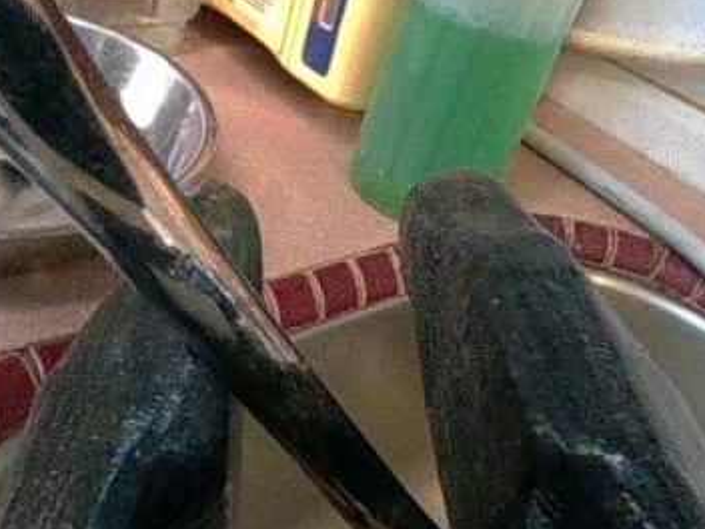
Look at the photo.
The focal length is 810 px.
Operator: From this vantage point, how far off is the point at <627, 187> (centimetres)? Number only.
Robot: 36.9
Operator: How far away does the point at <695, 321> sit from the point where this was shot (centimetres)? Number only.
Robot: 33.7
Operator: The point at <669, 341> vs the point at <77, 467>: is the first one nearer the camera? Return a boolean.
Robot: false
